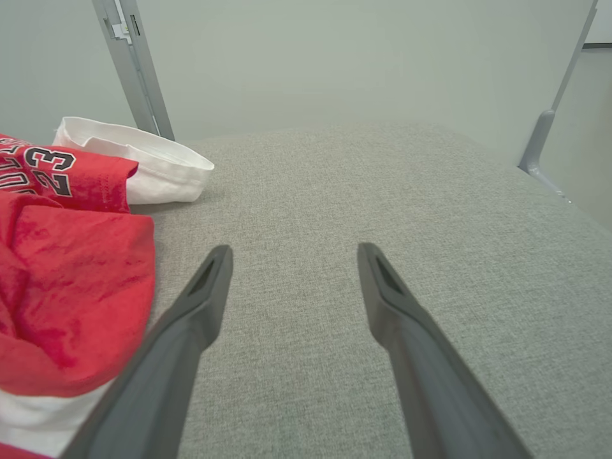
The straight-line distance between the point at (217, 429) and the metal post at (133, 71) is 27.6 inches.
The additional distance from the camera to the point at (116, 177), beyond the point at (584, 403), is 1.9 inches.
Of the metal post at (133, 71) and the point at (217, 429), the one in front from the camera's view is the point at (217, 429).
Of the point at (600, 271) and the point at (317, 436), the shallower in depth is the point at (317, 436).
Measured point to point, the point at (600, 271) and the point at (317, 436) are 9.2 inches apart.
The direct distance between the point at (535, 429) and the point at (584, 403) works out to 1.3 inches.
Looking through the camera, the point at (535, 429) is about 6.0 inches away.
